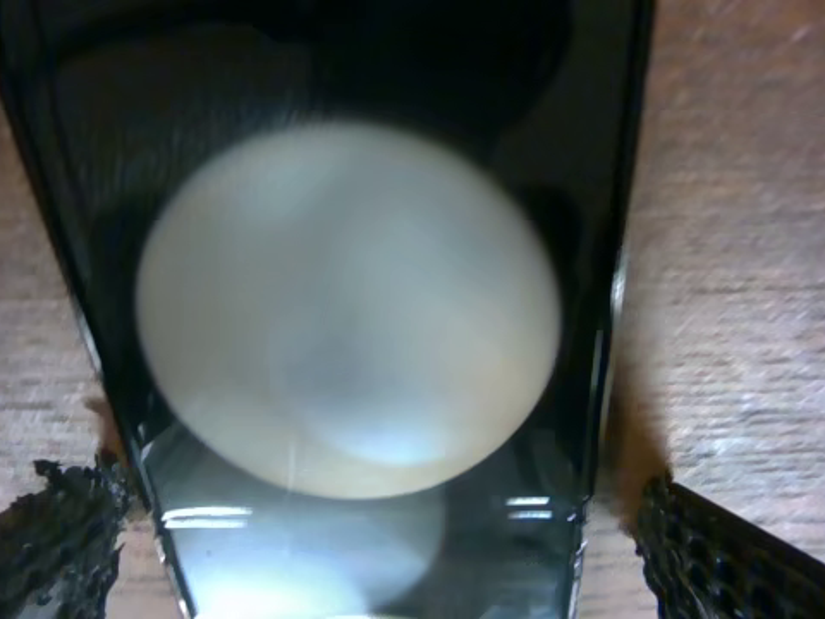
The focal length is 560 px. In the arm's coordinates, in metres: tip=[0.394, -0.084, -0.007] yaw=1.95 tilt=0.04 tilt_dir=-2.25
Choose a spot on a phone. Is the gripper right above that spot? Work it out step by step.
Phone: at (143, 83)
Going straight down, the gripper lands at: (385, 508)
Offset right in the image: about -0.030 m
Offset up in the image: about 0.067 m
Image right, in the arm's axes = (cos(yaw), sin(yaw)) = (cos(1.95), sin(1.95)) = (-0.370, 0.929)
Image up, in the arm's axes = (-sin(yaw), cos(yaw)) = (-0.929, -0.370)
Move = offset right * image right + offset up * image up = -0.030 * (-0.370, 0.929) + 0.067 * (-0.929, -0.370) = (-0.051, -0.053) m
Target = tip + move = (0.394, -0.084) + (-0.051, -0.053) = (0.343, -0.137) m
Distance to move = sqrt((-0.051)^2 + (-0.053)^2) = 0.074 m
Lined up (within 0.02 m)? 0.074 >= 0.02, so no
